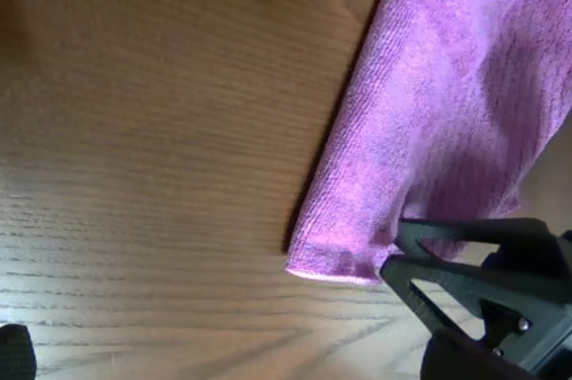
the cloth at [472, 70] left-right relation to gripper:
right
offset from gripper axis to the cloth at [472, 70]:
right 15 cm, up 3 cm
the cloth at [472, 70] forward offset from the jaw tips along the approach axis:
19 cm
